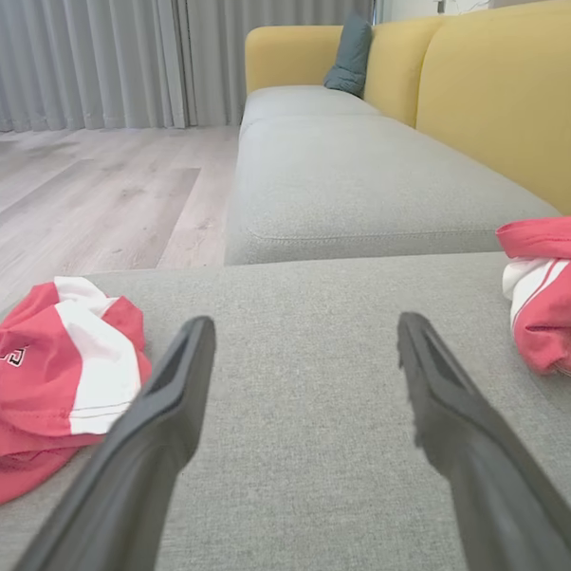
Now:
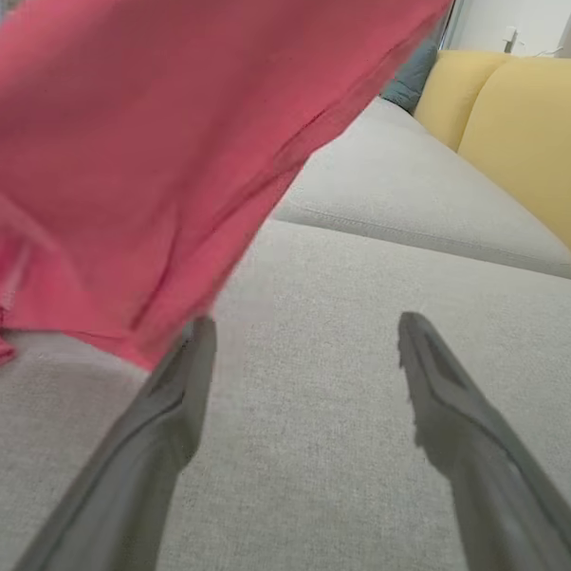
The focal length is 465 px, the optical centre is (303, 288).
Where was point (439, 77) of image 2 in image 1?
[379, 54]
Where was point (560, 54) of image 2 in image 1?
[494, 3]
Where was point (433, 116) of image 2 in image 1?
[383, 96]
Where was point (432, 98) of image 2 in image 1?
[377, 77]
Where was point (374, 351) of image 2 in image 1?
[379, 421]
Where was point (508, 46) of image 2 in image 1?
[441, 6]
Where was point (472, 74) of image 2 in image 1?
[411, 44]
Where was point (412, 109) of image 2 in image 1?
[360, 92]
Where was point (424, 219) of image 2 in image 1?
[399, 217]
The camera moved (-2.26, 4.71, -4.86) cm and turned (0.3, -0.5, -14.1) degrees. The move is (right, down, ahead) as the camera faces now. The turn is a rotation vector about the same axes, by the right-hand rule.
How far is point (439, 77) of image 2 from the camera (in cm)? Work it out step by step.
Same point in image 1: (379, 54)
Lens distortion: small
Without the rotation = (379, 54) rotated by (-0.3, 0.5, 14.1) degrees = (437, 83)
Parallax in y = 83 - 77 = 6 px, too small to triangulate
Depth ≈ 208.7 cm
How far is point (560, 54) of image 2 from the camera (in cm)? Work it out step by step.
Same point in image 1: (494, 3)
Lens distortion: too large to triangulate
Depth ≈ 171.3 cm
